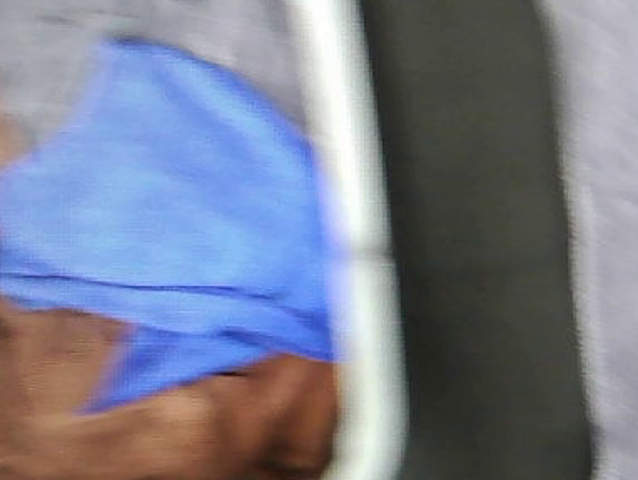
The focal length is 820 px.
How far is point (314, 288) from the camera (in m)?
0.362
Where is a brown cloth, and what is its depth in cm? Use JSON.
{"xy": [2, 377], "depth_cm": 35.7}
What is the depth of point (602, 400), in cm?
40.7
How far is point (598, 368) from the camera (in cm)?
40.9
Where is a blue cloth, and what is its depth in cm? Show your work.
Pixel: (169, 216)
Opposite edges: (112, 41), (184, 381)
Size in pixels = √((184 - 112)² + (381 - 41)²) = 348 px
Physical size ≈ 15.3 cm
Depth = focal length · physical size / size in pixels = 820 · 15.3 / 348 = 36.1 cm
